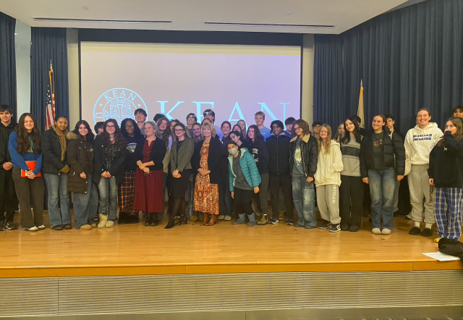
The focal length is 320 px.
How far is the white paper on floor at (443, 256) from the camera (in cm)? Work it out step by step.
Opposite edges: (422, 253), (459, 259)
Physical span ~ 34.7 cm
Span in pixels = sqrt((459 - 422)**2 + (259 - 253)**2) = 37 px
Distance = focal length * physical span / span in pixels = 320 * 34.7 / 37 = 300.1 cm
